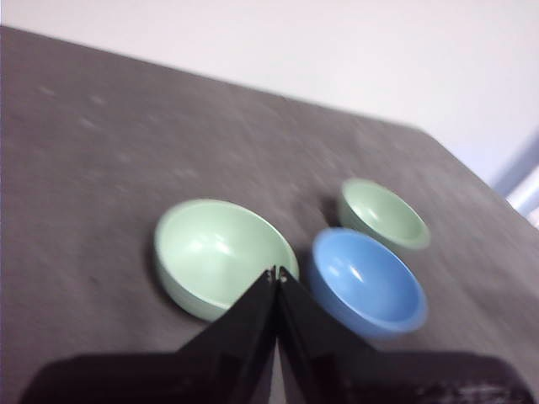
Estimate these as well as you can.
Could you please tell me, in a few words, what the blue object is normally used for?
Holding or serving food
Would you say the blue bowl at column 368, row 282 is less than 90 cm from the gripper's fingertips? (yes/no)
yes
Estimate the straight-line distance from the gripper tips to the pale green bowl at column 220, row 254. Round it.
approximately 30 cm
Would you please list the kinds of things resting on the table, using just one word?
Bowls
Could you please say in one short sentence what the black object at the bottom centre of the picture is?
It is a gripper.
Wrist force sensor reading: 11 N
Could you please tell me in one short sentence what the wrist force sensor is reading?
The wrist force sensor is reading 11 N.
